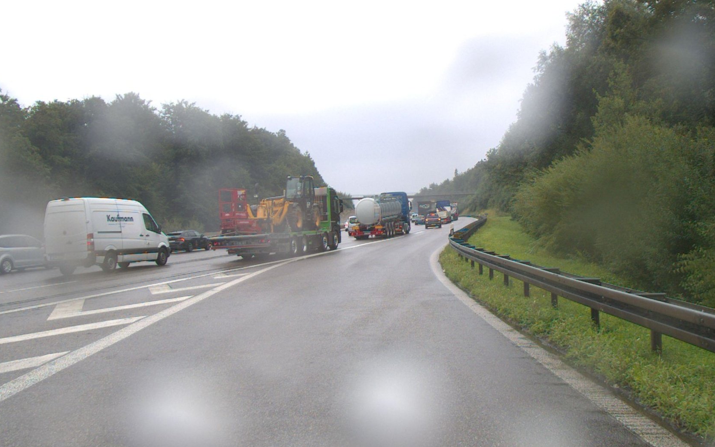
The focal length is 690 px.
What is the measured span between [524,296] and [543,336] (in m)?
4.11

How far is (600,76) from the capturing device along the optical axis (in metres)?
45.1

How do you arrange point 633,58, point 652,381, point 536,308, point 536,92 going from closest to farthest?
point 652,381, point 536,308, point 633,58, point 536,92

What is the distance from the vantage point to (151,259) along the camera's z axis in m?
28.1

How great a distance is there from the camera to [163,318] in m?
11.5

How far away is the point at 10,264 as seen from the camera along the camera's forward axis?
30.6 m

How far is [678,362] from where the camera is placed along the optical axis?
695cm

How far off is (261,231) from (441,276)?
12.4m

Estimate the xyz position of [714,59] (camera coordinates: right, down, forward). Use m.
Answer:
(8.23, -3.60, 15.72)

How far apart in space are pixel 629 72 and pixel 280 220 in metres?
17.3

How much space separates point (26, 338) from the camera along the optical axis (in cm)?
951

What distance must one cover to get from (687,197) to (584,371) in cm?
1027

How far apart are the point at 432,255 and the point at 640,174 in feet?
43.3

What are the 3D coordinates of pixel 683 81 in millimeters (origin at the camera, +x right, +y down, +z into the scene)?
(8224, -3425, 17246)

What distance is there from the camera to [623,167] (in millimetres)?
18991

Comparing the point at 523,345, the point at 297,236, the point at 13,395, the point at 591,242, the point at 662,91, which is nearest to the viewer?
the point at 13,395

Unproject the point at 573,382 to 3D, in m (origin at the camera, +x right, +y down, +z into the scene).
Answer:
(2.16, 1.52, 6.88)

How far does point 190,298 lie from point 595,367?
9.34 meters

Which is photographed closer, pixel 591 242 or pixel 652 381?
pixel 652 381

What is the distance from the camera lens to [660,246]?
639 inches

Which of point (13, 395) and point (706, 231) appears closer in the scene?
point (13, 395)

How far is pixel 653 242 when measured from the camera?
1668 centimetres

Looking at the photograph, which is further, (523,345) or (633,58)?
(633,58)
